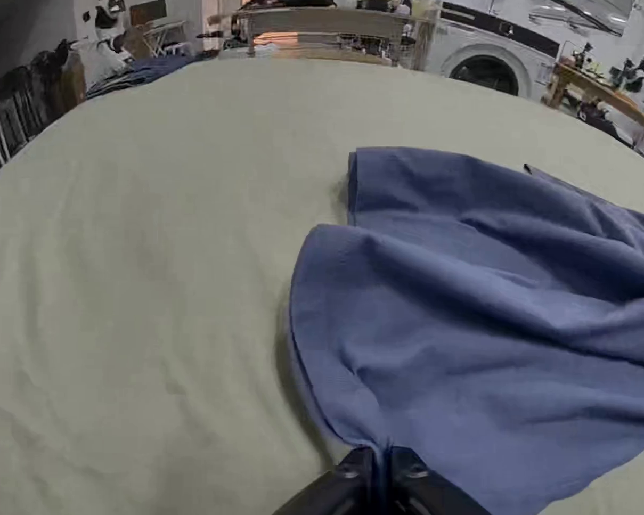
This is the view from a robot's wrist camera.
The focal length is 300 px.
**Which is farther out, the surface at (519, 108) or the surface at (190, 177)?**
The surface at (519, 108)

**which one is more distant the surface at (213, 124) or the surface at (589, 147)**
The surface at (589, 147)

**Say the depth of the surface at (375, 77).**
59.0 centimeters

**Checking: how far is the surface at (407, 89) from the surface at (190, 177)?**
46.1 centimeters

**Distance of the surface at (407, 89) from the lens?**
53.2 centimeters

